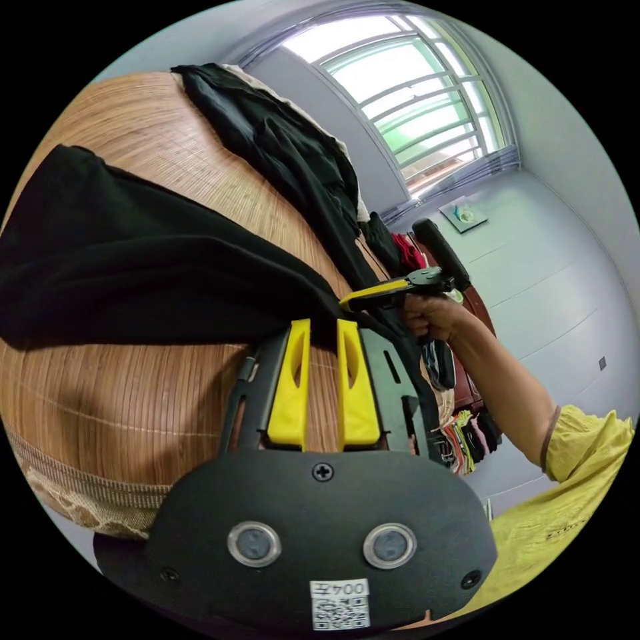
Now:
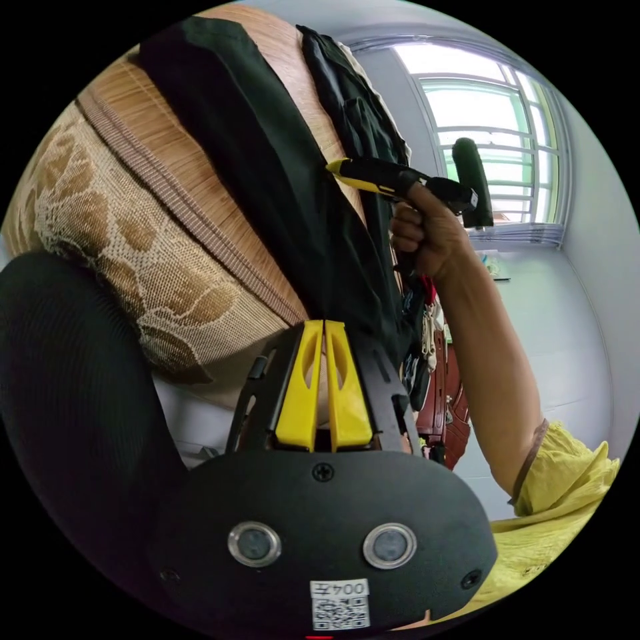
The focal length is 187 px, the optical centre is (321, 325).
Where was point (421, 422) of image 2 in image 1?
[458, 395]
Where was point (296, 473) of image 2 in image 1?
on the gripper
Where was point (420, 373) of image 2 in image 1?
[440, 352]
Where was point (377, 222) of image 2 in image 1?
[344, 248]
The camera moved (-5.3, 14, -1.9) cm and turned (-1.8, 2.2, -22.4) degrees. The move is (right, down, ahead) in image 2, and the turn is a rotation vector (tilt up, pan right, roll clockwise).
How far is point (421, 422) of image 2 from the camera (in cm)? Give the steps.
Match in image 1: (458, 395)
Lens distortion: too large to triangulate
Depth ≈ 164.8 cm
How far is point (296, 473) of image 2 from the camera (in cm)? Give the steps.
Match in image 1: it moves with the camera, so can't triangulate
Depth ≈ 4.6 cm
